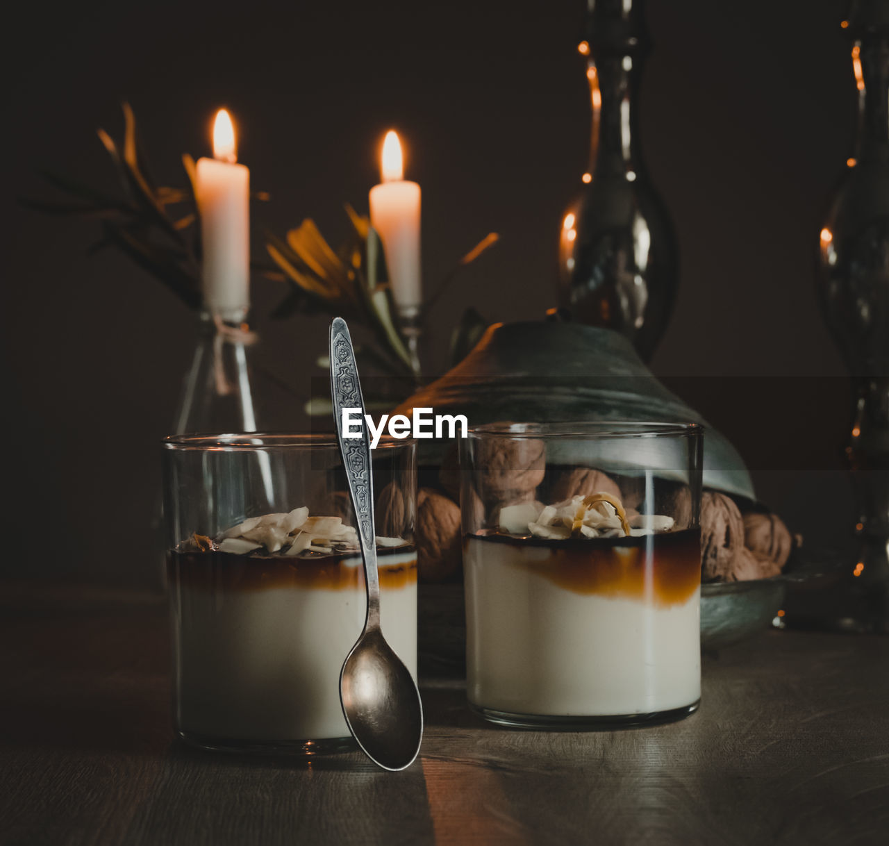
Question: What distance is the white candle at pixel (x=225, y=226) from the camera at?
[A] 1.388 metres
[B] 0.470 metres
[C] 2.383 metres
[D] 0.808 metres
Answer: [D]

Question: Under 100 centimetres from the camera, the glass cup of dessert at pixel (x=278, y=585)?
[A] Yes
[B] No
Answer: [A]

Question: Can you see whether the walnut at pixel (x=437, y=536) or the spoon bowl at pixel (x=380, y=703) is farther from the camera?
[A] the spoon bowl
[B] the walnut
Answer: [B]

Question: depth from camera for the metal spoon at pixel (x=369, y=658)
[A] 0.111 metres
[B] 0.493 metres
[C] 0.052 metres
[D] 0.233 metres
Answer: [B]

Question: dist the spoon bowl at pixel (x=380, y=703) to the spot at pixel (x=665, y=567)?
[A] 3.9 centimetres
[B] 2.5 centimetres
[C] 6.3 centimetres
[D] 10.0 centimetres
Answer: [D]

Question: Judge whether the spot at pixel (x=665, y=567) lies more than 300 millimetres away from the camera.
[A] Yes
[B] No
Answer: [A]

